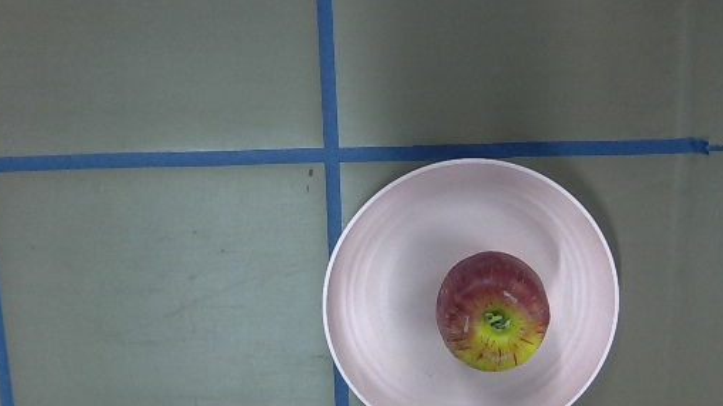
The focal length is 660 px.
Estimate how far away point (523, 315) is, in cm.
39.9
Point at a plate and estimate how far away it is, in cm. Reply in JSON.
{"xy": [446, 211], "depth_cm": 45.5}
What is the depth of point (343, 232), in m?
0.431
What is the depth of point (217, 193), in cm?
45.3
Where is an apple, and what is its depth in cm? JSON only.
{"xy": [493, 304], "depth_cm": 39.9}
